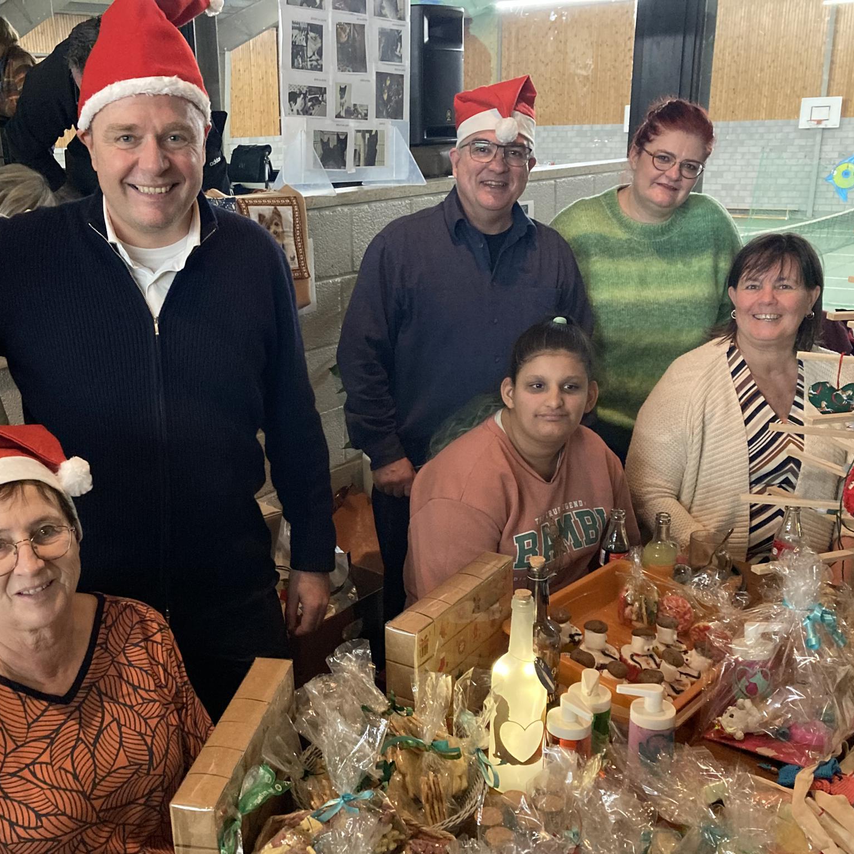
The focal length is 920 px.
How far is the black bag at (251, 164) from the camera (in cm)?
343.9
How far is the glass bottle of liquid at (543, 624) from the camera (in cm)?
154.1
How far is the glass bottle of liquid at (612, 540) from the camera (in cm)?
203.1
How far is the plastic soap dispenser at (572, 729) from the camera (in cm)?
124.8
